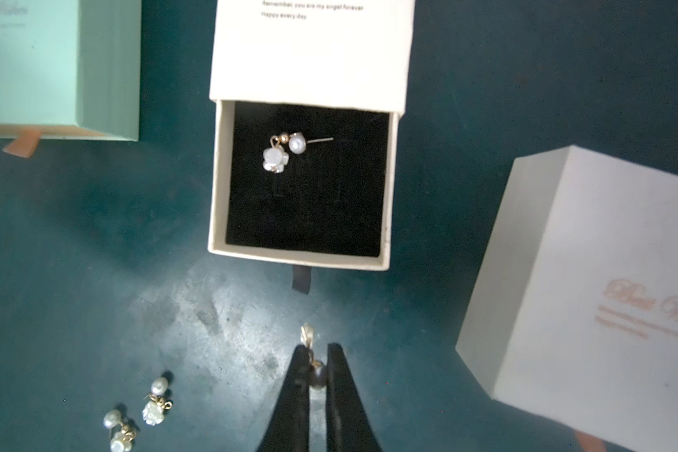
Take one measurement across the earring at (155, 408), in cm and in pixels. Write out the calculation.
Real size: about 2.5 cm
Opposite edges: (149, 425), (167, 381)
Apparent size = sqrt((167 - 149)^2 + (425 - 381)^2) = 48 px
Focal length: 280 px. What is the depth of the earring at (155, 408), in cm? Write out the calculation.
Depth = focal length * real size / apparent size = 280 * 2.5 / 48 = 14.6 cm
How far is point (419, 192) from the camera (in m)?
0.143
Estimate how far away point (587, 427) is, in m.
0.101
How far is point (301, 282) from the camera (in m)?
0.149
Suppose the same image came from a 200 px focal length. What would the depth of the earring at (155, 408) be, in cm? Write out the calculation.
Depth = focal length * real size / apparent size = 200 * 2.5 / 48 = 10.4 cm
